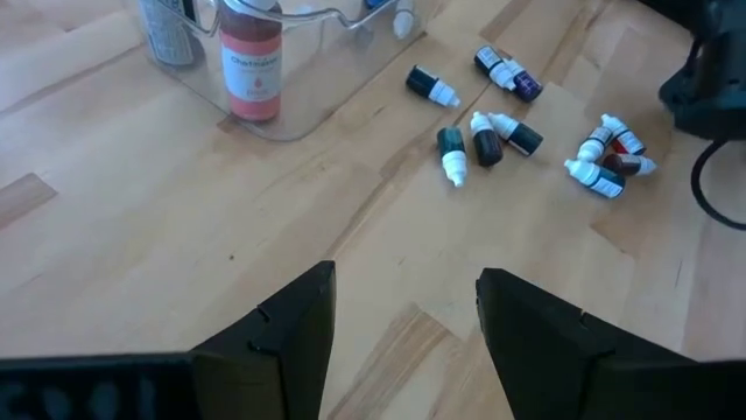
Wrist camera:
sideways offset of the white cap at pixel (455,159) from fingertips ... 1.8 inches right.
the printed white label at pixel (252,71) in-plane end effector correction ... 3.4 inches left, then 2.3 inches up.
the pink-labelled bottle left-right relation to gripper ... Left.
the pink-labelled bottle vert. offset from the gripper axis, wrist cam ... 3.1 inches up.
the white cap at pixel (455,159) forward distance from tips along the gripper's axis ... 7.0 inches.
